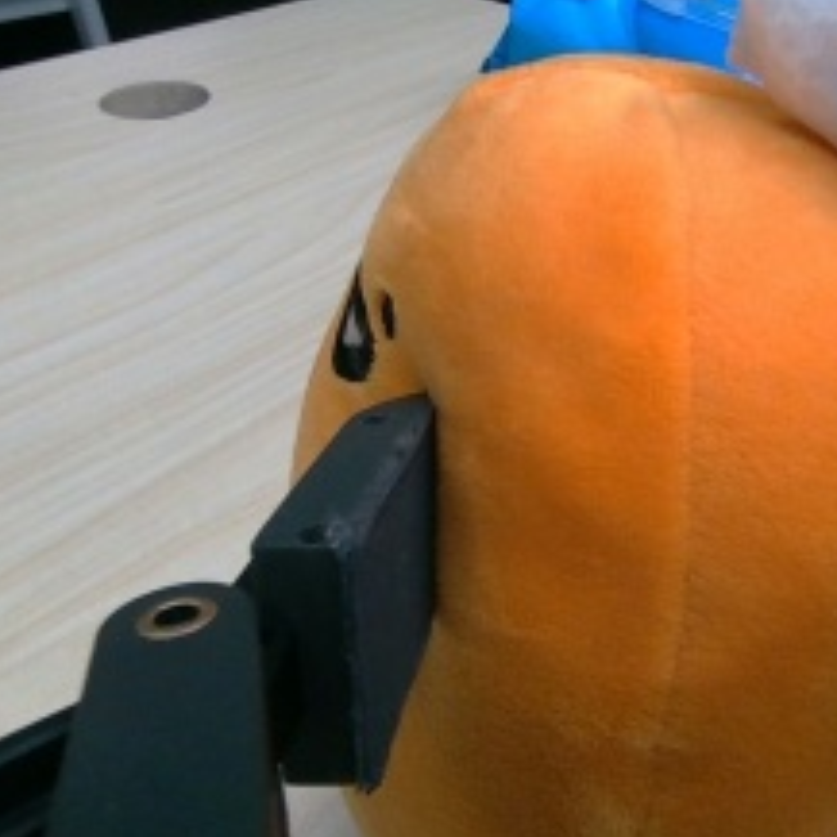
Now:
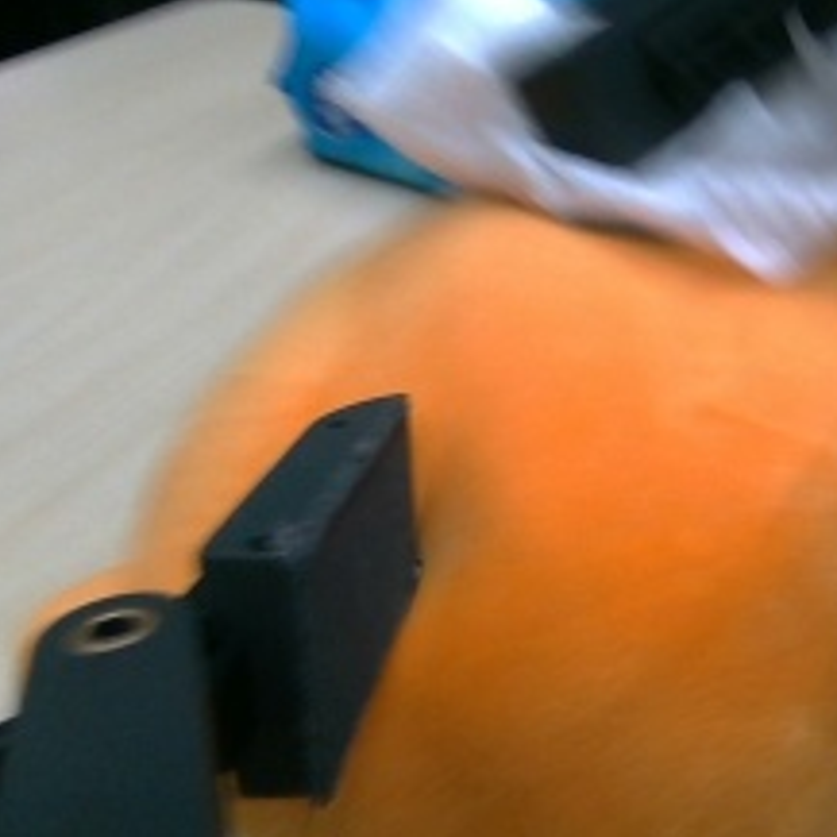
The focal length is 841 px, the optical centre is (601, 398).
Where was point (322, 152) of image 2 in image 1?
hidden
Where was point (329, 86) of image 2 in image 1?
hidden
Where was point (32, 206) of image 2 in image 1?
[259, 147]
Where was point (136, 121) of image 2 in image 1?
[346, 84]
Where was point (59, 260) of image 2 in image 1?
[285, 199]
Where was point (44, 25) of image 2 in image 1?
out of view
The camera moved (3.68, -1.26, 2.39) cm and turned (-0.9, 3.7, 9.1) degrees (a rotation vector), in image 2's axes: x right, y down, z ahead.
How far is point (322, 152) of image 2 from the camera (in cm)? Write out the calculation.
In image 1: hidden, so can't triangulate
Depth by eye ≈ 35.0 cm
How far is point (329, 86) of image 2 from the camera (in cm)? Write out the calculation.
In image 1: hidden, so can't triangulate
Depth by eye ≈ 32.7 cm
